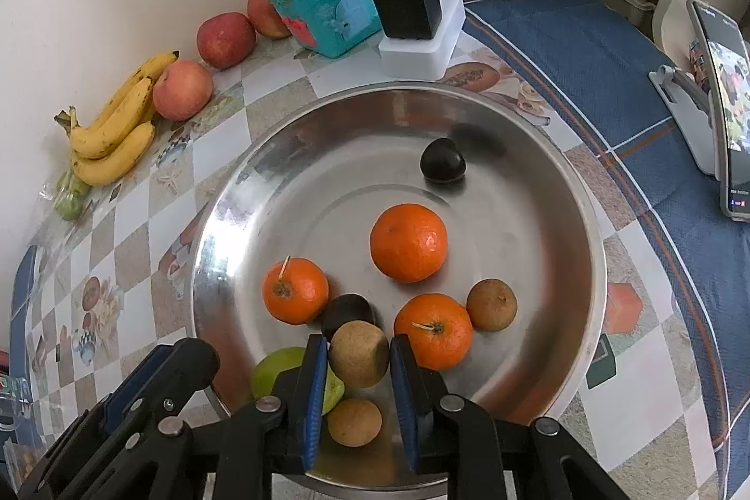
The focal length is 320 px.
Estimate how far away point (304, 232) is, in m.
0.203
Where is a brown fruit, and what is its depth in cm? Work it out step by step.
Location: (359, 361)
Edges: (359, 320), (359, 388)
Size in the image = 388 - 320 = 68 px
Physical size ≈ 2.6 cm
Depth = focal length * physical size / size in the image = 320 * 2.6 / 68 = 12.2 cm
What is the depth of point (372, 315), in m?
0.163
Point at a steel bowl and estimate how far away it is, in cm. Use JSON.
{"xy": [597, 269], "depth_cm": 11.1}
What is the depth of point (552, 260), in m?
0.140
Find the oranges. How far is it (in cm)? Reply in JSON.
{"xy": [409, 243], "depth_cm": 14.4}
